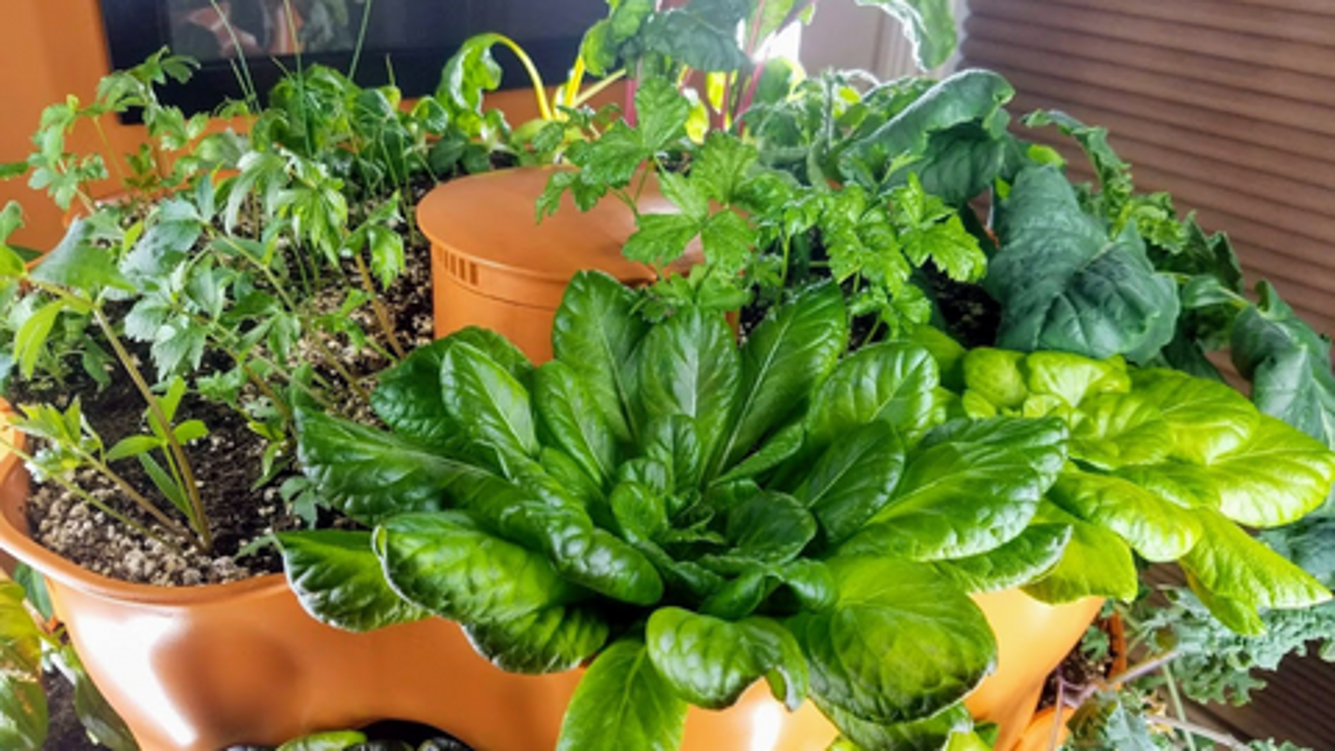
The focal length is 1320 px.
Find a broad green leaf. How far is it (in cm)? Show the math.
Location: (969, 488)
Edge pixels: (846, 549), (1063, 429)
Size in the image = sqrt((1063 - 846)**2 + (549 - 429)**2) = 248 px
Real size ~ 12.2 cm
Depth = focal length * real size / size in the image = 1320 * 12.2 / 248 = 64.9 cm
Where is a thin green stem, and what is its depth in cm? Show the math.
Location: (165, 429)
Edge pixels: (95, 307), (212, 546)
Size in the image = sqrt((212 - 95)**2 + (546 - 307)**2) = 266 px
Real size ~ 14.8 cm
Depth = focal length * real size / size in the image = 1320 * 14.8 / 266 = 73.4 cm
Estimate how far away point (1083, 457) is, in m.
0.742
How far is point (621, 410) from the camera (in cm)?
76.1
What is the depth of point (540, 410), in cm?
69.7
